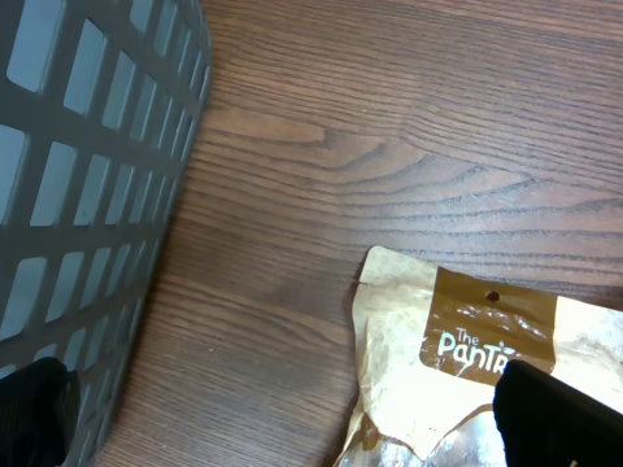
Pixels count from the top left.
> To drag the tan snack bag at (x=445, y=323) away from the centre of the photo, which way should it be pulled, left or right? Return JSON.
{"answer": "right"}
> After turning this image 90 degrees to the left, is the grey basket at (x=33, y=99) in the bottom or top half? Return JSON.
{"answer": "bottom"}
